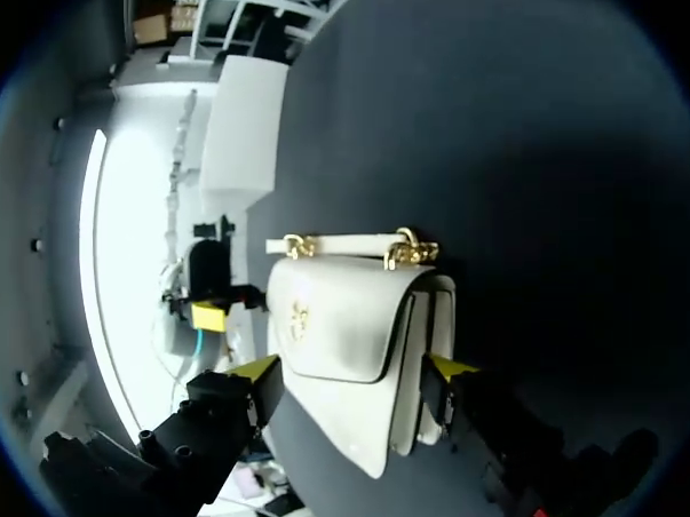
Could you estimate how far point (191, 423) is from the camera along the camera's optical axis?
56mm

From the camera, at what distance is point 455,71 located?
11.8 centimetres

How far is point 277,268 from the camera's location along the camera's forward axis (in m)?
0.25

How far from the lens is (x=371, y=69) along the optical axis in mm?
191

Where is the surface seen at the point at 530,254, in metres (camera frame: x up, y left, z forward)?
(0.003, -0.092, 0.096)

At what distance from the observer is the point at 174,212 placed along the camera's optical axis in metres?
1.60

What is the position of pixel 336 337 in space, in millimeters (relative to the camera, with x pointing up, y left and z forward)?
(-46, 5, 137)

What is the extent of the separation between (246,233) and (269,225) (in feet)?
0.82

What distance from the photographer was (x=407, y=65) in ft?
0.50

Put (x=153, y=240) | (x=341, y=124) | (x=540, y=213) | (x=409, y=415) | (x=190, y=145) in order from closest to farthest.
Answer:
(x=540, y=213) → (x=409, y=415) → (x=341, y=124) → (x=153, y=240) → (x=190, y=145)

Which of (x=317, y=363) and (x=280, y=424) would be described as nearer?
(x=317, y=363)

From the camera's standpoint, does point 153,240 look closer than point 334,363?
No

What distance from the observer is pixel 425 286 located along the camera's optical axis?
12.0 centimetres

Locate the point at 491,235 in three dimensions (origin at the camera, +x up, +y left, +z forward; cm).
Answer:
(1.3, -7.9, 11.5)

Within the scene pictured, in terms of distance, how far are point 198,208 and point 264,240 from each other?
181.2cm

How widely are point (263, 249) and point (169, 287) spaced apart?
218 mm

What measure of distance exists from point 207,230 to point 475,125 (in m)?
2.10

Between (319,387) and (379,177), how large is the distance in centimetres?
17.1

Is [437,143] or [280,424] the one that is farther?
[280,424]

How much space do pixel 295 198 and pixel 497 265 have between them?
0.29 m

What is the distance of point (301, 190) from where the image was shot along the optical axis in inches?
12.72

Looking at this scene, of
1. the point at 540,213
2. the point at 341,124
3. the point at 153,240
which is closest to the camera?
the point at 540,213

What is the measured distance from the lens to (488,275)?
117mm
